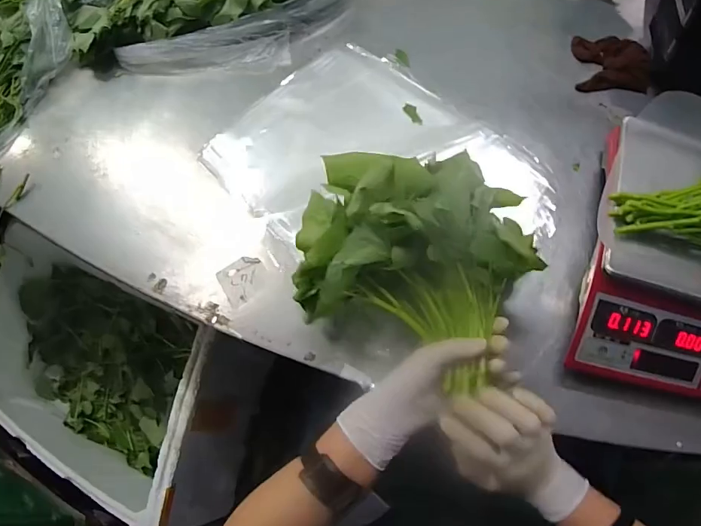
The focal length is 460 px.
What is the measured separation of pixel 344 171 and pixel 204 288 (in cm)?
23.9

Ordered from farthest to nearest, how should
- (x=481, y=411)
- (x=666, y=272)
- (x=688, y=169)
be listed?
1. (x=688, y=169)
2. (x=666, y=272)
3. (x=481, y=411)

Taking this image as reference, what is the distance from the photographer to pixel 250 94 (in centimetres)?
68.5

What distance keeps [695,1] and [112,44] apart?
99.2 cm

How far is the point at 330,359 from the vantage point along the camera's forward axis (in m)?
0.52

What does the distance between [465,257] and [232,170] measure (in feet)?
1.20

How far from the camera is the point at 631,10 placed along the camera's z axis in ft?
2.25

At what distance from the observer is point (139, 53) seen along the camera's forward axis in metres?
0.72

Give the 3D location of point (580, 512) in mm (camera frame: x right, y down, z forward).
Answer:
(215, 264, 381)

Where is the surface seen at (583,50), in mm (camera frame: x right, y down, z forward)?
(383, -357, 646)

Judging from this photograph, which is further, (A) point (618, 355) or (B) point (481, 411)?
(A) point (618, 355)

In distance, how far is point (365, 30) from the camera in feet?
2.34

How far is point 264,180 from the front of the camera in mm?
617

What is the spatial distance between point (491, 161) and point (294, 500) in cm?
46.4

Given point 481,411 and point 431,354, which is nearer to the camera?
point 481,411

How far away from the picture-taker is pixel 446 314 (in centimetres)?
43.0

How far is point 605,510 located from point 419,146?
0.51m

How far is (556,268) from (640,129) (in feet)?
0.67

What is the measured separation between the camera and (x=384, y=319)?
528 millimetres

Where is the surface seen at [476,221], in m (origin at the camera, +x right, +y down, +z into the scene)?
(0.121, -0.039, 0.431)

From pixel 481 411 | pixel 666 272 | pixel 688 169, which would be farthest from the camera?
pixel 688 169

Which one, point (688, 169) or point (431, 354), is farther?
point (688, 169)

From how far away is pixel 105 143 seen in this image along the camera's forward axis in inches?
26.68
